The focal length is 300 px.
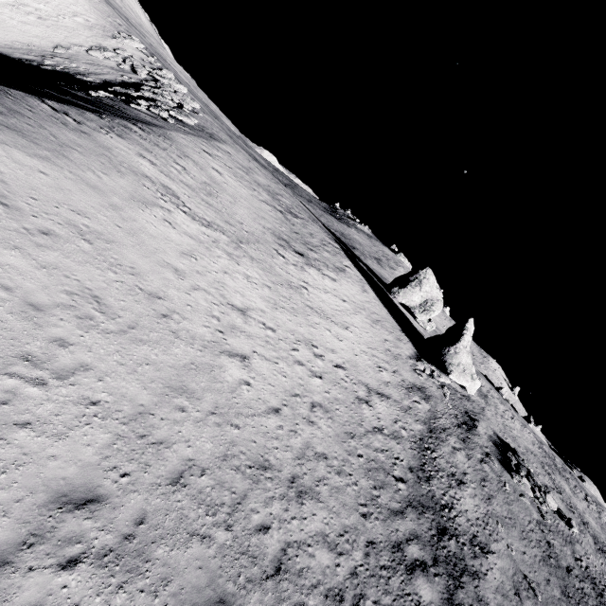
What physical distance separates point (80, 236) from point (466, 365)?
3255cm

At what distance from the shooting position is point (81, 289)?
9.93 meters

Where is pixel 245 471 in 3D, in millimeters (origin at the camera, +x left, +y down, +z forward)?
(1973, 5790, 10438)

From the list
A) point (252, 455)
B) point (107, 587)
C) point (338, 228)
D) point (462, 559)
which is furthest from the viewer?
point (338, 228)

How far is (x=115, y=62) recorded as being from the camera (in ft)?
129

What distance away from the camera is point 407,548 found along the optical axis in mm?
13258

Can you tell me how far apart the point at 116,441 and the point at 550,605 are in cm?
2338

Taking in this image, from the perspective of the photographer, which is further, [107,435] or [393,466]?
[393,466]

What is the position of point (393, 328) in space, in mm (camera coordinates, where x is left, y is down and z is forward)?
(-9578, 2658, 32094)

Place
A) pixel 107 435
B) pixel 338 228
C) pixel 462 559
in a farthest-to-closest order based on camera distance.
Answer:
pixel 338 228
pixel 462 559
pixel 107 435

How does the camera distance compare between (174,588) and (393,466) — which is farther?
(393,466)

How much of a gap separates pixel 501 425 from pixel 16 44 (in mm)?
69617

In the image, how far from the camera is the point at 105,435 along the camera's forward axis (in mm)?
7953

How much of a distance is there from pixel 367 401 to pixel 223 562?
13.3m

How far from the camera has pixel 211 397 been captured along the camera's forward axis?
1139 centimetres

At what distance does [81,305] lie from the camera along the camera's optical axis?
9.60 m

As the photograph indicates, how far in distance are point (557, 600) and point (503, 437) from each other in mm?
13671

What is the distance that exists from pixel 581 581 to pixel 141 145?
1540 inches

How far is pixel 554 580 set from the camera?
17797 millimetres

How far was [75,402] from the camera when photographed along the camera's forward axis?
7.84 metres

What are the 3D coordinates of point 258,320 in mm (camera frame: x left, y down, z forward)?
(2500, 974, 16844)

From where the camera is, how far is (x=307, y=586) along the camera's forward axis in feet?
30.5

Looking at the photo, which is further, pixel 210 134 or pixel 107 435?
pixel 210 134
